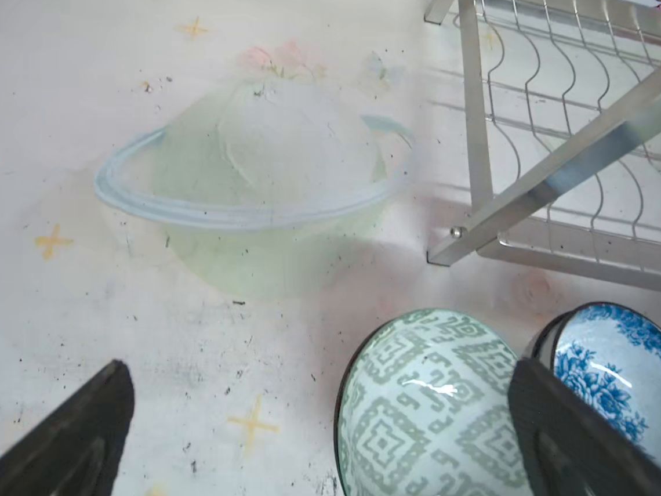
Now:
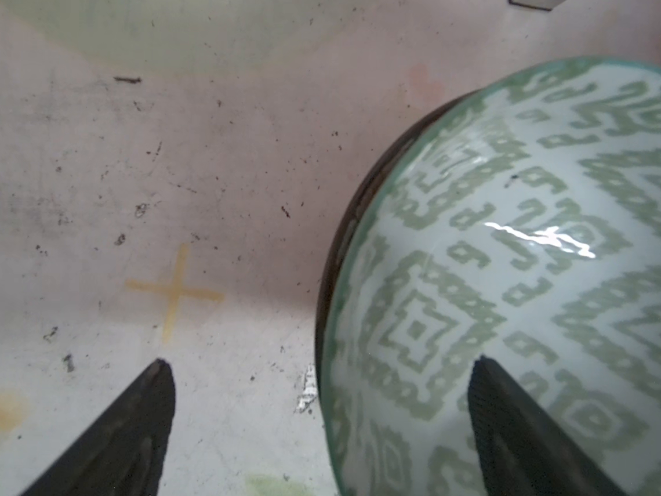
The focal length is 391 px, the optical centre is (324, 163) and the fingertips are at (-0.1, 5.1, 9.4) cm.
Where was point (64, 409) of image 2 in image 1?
out of view
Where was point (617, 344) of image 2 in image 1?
[486, 454]
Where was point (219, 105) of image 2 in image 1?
[281, 316]
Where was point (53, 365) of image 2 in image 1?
[185, 468]
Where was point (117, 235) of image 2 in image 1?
[226, 388]
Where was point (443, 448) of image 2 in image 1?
out of view
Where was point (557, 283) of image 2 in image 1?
[455, 419]
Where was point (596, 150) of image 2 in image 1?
[456, 344]
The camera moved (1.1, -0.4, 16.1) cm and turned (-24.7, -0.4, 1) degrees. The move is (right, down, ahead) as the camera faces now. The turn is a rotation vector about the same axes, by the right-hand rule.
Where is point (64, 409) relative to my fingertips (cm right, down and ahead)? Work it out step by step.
In image 1: out of view, so can't triangulate
Depth by eye ≈ 13.2 cm
Right of the camera ≈ -8.8 cm
Down from the camera ≈ 7.8 cm
From the fingertips = (right, down, depth) - fingertips = (-8.8, 7.8, 13.2) - (-0.1, 5.1, 9.4) = (-8.7, 2.7, 3.8) cm
If I closed now, would that point be between the fingertips? no
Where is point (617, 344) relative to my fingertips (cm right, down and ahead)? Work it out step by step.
In image 1: (486, 454)
Lens distortion: small
Corrected for the turn = (486, 454) rotated by (24.7, 0.4, -1) degrees = (463, 244)
Disparity in x = 463 - 617 = -154 px
Pixels from centre = 463 - 324 = 139 px
Depth = (focal length · move right - pixels from centre · move ahead) / disparity = (391 · 1.1 - 139 · 16.1) / (-154) = (430.1 - 2237.9) / (-154) = -1807.8 / (-154) = 11.7 cm
Right of the camera ≈ 8.8 cm
Down from the camera ≈ 5.1 cm
From the fingertips = (right, down, depth) - fingertips = (8.8, 5.1, 11.7) - (-0.1, 5.1, 9.4) = (8.9, 0.0, 2.3) cm
If I closed now, would that point be between the fingertips? no
